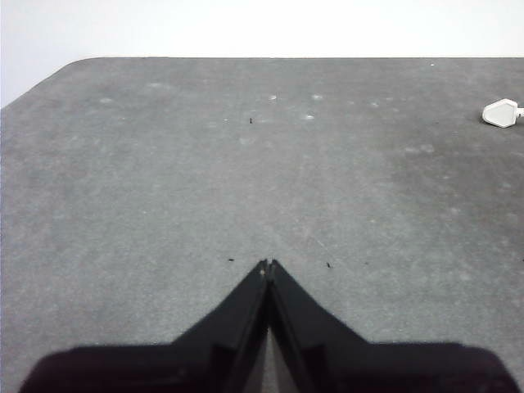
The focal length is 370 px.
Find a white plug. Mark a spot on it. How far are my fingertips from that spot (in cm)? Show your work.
Where the fingertips would meet: pixel (268, 272), depth ≈ 13.3 cm
White plug: pixel (503, 114), depth ≈ 45.0 cm
Ahead = object depth - fingertip depth = 45.0 - 13.3 = 31.7 cm
Right of the fingertips ≈ 28.3 cm
Down from the fingertips ≈ -12.7 cm
Total distance = sqrt(ahead^2 + right^2 + down^2) = sqrt(31.7^2 + 28.3^2 + (-12.7)^2) = 44.4 cm
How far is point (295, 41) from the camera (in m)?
0.671
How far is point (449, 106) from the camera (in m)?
0.504
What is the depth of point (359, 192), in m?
0.344
